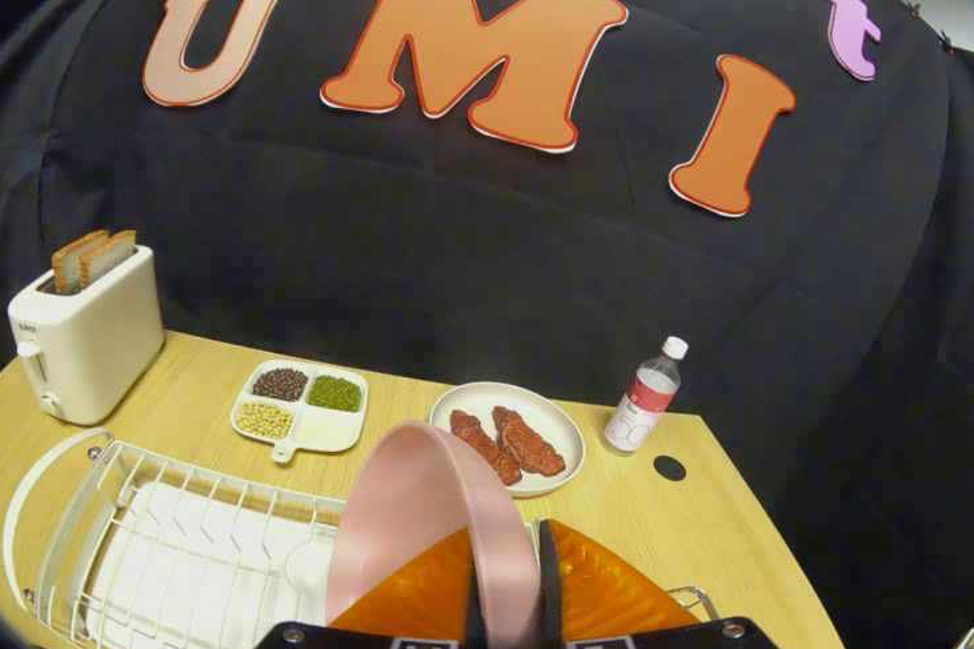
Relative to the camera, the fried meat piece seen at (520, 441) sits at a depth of 0.505 metres.
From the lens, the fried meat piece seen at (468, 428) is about 0.498 metres away.
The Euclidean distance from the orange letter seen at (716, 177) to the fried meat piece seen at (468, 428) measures 0.525 metres.
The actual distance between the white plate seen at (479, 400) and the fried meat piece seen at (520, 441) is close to 0.090 metres.
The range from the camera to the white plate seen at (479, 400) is 0.560 metres.
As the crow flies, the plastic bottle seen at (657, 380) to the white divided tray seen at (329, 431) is 0.379 metres.
